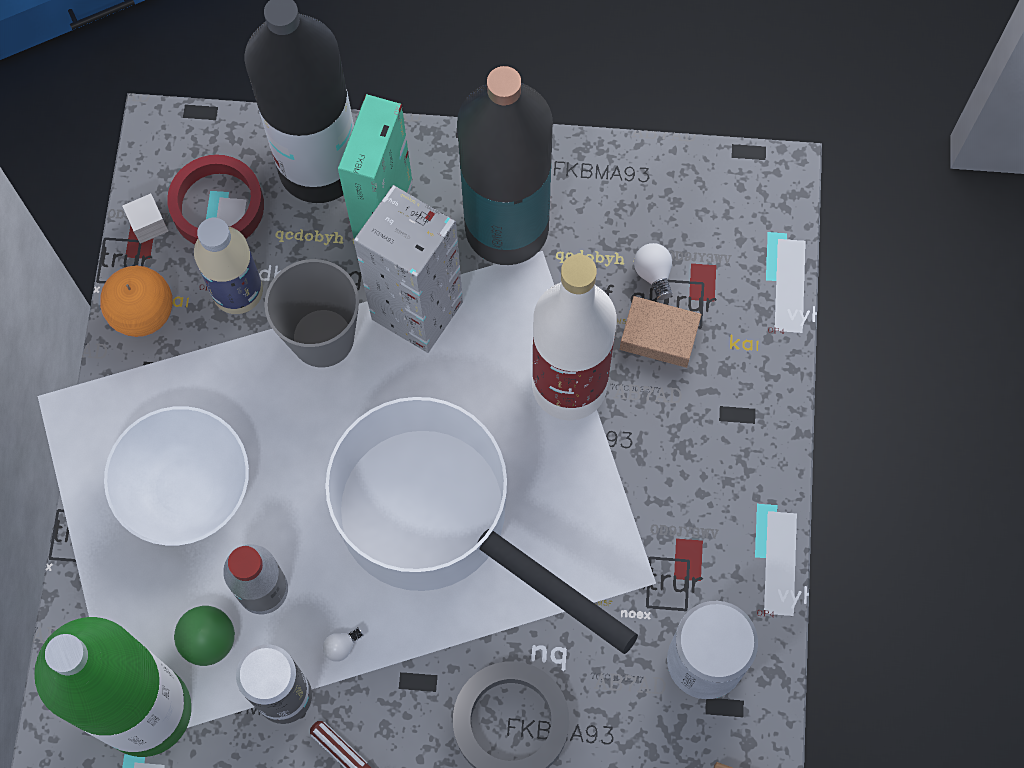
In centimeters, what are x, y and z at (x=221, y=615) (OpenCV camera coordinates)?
(-27.4, 21.8, 164.2)

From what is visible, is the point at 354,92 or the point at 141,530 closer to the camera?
the point at 141,530

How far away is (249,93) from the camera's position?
114.63 inches

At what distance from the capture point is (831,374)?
274.6cm

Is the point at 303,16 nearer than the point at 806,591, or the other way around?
the point at 303,16

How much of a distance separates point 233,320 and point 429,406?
25.1cm

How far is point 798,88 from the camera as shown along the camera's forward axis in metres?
2.909

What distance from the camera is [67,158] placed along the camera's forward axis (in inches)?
113.18

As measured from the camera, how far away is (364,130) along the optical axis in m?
1.656

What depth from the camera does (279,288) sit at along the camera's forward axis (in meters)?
1.706

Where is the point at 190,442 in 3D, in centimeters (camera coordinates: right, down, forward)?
(-32.0, 5.8, 173.2)

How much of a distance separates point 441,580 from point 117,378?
399 millimetres

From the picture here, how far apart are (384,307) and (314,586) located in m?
0.282

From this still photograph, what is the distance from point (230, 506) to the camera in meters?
1.696

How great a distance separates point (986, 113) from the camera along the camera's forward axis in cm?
267.2

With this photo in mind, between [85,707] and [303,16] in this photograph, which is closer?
[85,707]

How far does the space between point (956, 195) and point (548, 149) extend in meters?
1.420

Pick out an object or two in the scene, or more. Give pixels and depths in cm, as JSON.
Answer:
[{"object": "bottle", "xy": [227, 267], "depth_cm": 168.3}, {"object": "box", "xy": [410, 268], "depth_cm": 158.0}]
